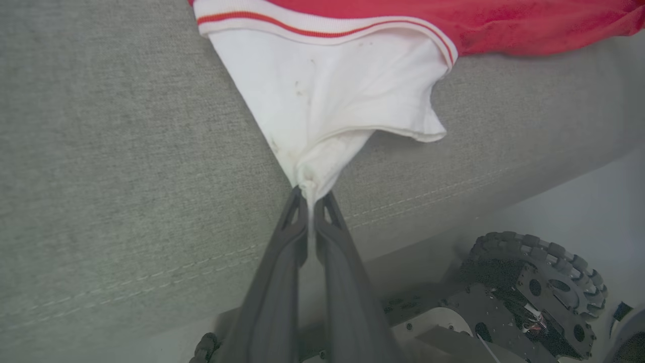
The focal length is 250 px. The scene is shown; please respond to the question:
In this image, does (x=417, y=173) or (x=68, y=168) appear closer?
(x=68, y=168)

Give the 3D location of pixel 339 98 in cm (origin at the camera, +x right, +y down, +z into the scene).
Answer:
(0.9, -4.3, 14.2)

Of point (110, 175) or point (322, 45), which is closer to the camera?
point (110, 175)

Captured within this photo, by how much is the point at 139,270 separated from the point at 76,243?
3.3 cm

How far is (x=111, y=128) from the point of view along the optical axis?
0.393 feet

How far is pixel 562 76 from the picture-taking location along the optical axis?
211mm

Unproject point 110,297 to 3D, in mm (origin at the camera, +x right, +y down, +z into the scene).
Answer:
(-109, 64, 121)

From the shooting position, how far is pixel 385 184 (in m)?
0.168

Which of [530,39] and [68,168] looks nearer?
[68,168]

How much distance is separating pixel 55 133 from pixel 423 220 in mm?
221

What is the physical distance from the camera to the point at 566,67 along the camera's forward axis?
213 mm

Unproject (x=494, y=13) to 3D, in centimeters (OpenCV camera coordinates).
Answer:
(12.7, -11.8, 17.7)

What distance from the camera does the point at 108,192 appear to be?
0.121m

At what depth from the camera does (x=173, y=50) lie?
0.132 metres

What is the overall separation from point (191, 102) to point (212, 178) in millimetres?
43

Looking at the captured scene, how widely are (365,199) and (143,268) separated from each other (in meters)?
0.132

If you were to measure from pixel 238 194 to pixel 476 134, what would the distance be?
17.7 centimetres

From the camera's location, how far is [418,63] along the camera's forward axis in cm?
15.1

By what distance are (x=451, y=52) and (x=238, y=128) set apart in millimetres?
140

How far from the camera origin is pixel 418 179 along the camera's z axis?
0.176 metres

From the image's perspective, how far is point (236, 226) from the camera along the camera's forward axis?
13.8 cm
